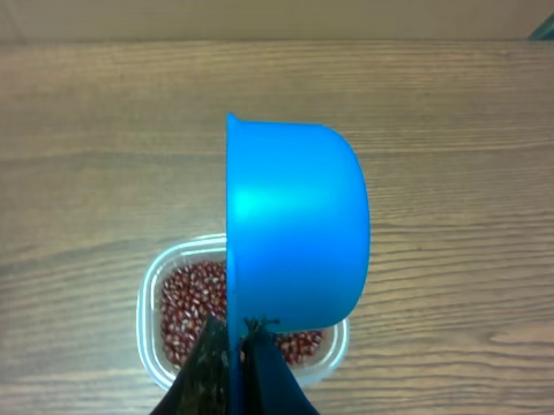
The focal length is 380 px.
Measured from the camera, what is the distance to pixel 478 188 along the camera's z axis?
443 millimetres

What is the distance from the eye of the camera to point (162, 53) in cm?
44.5

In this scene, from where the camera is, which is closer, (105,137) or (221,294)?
(221,294)

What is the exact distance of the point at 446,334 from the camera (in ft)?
1.234

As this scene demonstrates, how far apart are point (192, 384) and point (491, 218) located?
17.58 inches

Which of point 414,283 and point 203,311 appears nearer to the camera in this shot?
point 203,311

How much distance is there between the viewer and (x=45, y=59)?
417 mm

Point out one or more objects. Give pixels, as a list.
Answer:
- scoop (294, 225)

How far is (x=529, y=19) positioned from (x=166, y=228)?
530 millimetres

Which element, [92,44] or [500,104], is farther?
[500,104]

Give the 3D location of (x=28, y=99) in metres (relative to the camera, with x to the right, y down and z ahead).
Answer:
(-0.280, -0.122, 0.395)

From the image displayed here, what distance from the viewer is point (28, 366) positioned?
30.6 cm

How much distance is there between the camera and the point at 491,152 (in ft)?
1.524

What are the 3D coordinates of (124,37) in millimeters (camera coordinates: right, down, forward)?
(-187, -208, 440)

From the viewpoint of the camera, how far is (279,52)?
472 mm

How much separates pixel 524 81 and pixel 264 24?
0.349 metres

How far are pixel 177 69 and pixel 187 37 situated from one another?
4.9cm

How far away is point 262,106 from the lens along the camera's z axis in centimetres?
43.9
